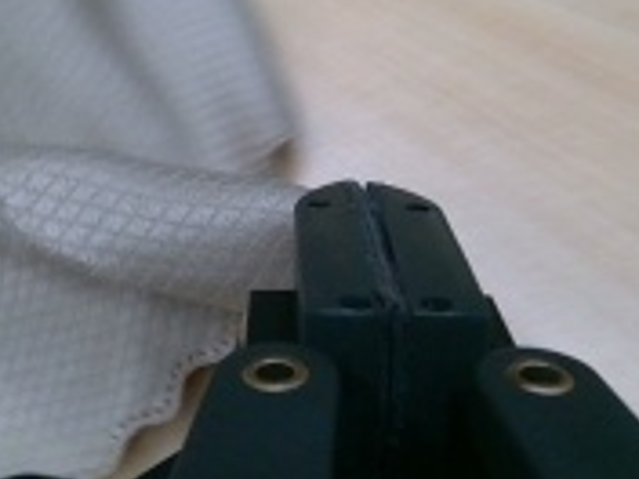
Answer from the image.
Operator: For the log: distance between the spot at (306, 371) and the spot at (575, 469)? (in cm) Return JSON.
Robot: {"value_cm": 2.5}
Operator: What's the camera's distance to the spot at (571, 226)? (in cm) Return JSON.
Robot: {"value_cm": 16.1}
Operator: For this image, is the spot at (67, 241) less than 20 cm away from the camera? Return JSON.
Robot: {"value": true}
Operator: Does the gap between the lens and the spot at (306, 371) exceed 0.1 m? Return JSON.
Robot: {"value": false}
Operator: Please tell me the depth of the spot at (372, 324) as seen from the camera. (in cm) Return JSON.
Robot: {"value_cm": 8.0}
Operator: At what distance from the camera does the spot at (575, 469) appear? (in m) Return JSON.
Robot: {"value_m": 0.062}
